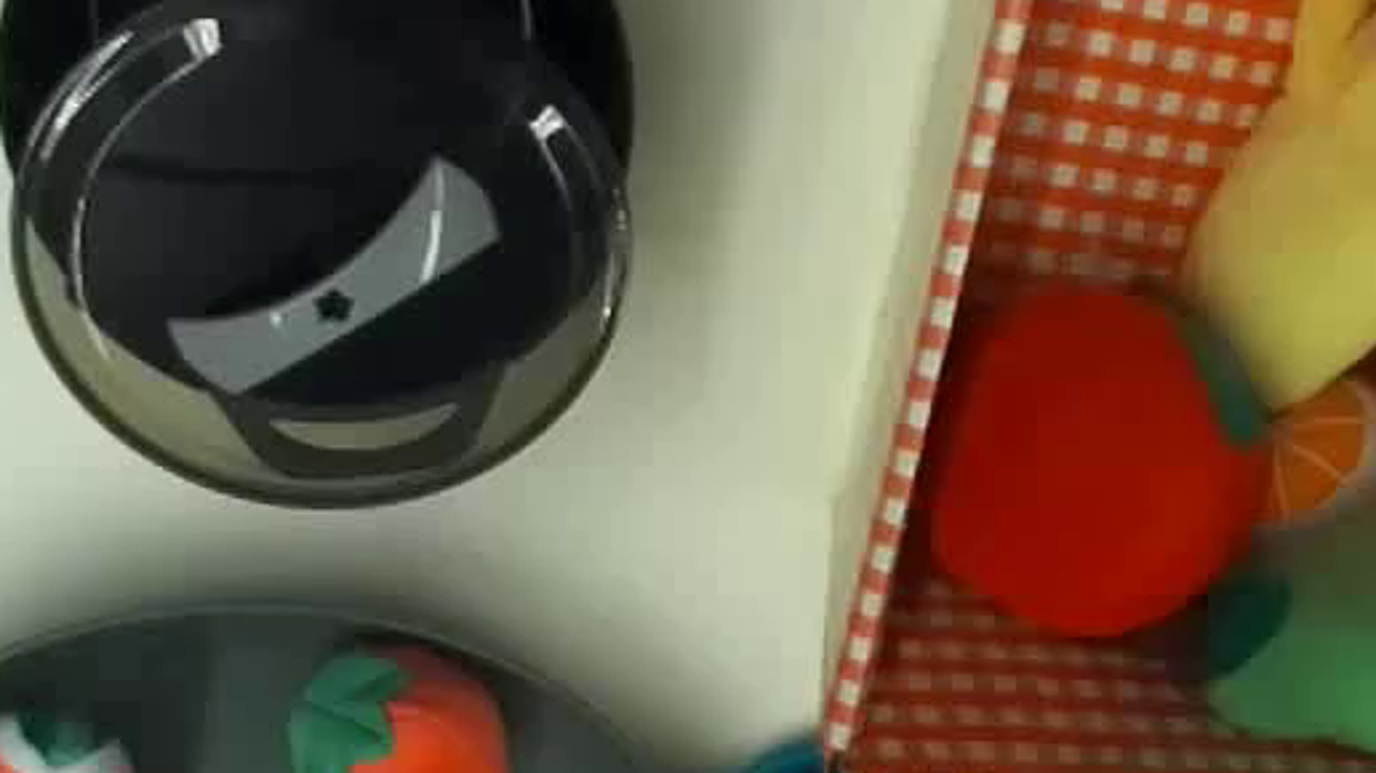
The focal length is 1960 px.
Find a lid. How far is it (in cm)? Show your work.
Location: (324, 185)
Opposite edges: (17, 218), (624, 259)
Size in the image = sqrt((624 - 17)^2 + (259 - 218)^2) = 608 px
Real size ≈ 10.9 cm
Distance = focal length * real size / size in the image = 1960 * 10.9 / 608 = 35.1 cm
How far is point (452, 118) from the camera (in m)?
0.349
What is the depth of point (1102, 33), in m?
0.455
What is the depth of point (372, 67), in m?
0.340
